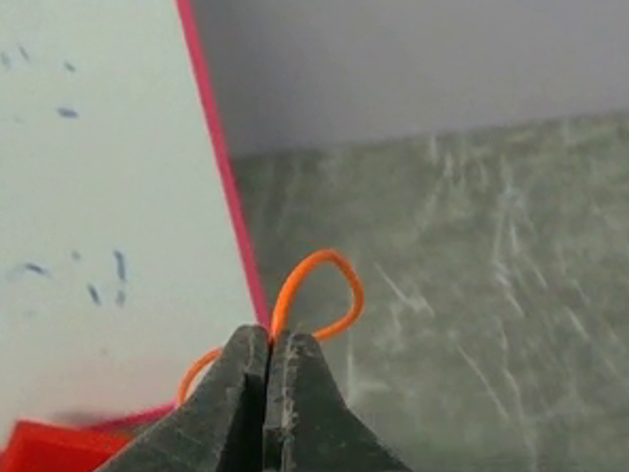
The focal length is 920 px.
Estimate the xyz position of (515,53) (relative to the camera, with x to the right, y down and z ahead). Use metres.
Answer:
(0.137, -0.124, 0.628)

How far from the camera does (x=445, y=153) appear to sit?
660 mm

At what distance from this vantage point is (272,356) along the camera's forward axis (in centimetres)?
13.0

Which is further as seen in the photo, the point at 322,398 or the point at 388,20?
the point at 388,20

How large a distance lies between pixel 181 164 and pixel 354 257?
172 millimetres

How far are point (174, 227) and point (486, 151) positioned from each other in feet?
0.89

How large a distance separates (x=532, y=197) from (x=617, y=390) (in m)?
0.15

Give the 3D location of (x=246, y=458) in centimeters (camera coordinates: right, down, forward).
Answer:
(-0.7, 2.3, 9.6)

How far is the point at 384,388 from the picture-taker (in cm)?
54.6

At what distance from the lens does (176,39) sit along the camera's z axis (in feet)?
1.51

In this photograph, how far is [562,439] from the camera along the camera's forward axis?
20.52 inches

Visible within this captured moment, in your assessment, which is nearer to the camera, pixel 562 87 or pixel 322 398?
pixel 322 398

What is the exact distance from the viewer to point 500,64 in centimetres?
63.3

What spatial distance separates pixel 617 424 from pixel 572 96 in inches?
9.94

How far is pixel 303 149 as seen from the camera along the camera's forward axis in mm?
668

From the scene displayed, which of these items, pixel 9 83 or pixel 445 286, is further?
pixel 445 286

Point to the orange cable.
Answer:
(316, 293)

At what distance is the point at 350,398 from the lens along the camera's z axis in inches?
21.38
